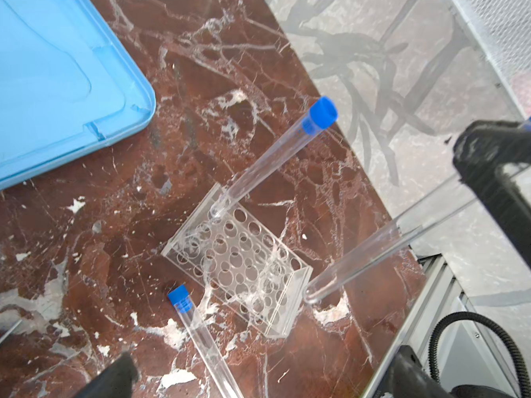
In which direction, right or left, would the blue lid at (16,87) travel across the frame if it were taken away from the middle? left
After releasing the blue-capped test tube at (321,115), which way in the camera image should the wrist move to get to the blue lid, right or left? left
